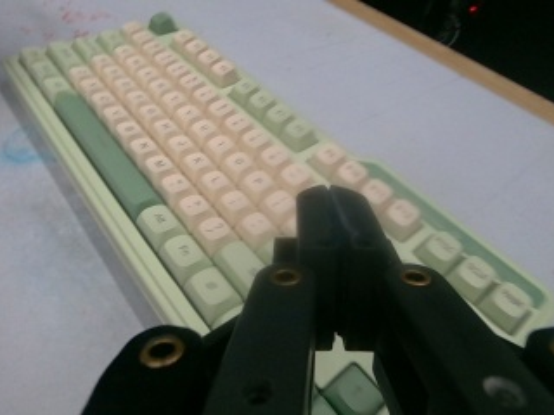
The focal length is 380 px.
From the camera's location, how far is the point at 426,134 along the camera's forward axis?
31.8 centimetres

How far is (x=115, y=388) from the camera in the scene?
54 millimetres

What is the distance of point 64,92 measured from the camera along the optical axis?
0.254 metres

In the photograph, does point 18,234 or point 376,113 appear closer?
point 18,234

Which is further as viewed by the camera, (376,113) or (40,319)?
(376,113)

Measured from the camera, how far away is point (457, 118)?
341 millimetres

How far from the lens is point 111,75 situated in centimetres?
26.9

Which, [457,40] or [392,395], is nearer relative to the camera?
[392,395]

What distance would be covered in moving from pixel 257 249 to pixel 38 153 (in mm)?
170

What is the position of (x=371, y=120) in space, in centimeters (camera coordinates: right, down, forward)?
(8.3, -7.6, 32.4)

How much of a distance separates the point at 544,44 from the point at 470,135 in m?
1.524

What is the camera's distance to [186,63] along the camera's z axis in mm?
294

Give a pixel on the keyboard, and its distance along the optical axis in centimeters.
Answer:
[191,163], 21.8 centimeters

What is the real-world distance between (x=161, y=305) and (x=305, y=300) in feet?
0.397

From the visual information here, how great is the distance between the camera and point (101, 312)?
0.605 ft

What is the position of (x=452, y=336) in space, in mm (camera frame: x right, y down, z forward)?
(27, 20, 56)

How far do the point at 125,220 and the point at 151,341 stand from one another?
0.147m

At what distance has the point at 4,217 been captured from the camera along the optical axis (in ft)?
0.710
